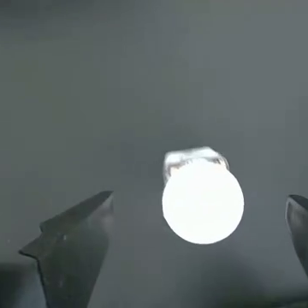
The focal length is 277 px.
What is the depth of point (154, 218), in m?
0.263
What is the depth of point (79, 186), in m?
0.259
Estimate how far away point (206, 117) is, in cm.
25.4
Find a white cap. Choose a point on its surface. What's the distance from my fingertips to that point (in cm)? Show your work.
Where the fingertips would meet: at (203, 202), depth ≈ 10.9 cm
White cap: at (203, 204), depth ≈ 15.1 cm
Forward = object depth - fingertip depth = 15.1 - 10.9 = 4.2 cm
Right of the fingertips ≈ 0.4 cm
Down from the fingertips ≈ 0.8 cm
Straight-line distance = sqrt(forward^2 + right^2 + down^2) = sqrt(4.2^2 + 0.4^2 + 0.8^2) = 4.3 cm
